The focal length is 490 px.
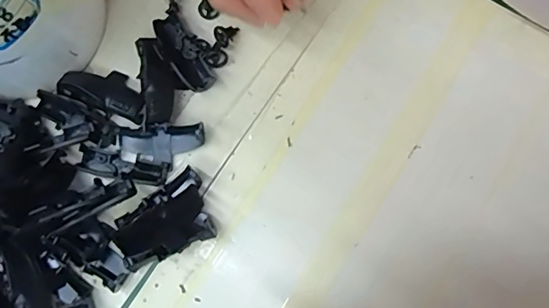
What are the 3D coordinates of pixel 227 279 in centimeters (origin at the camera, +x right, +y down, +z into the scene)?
(-2.1, 5.6, 22.1)

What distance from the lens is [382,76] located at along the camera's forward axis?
23.1 cm

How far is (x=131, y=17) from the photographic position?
24.7cm

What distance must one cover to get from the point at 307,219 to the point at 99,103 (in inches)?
4.37

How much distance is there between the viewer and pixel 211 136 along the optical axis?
0.23m

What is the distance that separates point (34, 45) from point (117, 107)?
0.141 ft

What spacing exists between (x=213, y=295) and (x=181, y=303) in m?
0.01

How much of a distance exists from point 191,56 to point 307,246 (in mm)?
106

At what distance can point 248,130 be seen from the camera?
23.3cm

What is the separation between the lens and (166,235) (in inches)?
8.55

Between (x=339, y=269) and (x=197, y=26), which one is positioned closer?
(x=339, y=269)

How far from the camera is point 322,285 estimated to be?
0.22m

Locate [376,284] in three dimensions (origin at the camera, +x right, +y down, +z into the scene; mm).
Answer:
(45, 58, 216)

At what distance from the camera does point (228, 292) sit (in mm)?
219

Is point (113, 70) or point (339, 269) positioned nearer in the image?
point (339, 269)

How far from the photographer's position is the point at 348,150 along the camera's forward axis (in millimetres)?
227

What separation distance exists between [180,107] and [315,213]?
0.08m

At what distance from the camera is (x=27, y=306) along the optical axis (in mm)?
208

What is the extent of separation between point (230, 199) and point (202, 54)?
0.07m

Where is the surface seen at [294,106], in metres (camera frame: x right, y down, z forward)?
(0.010, -0.023, 0.233)
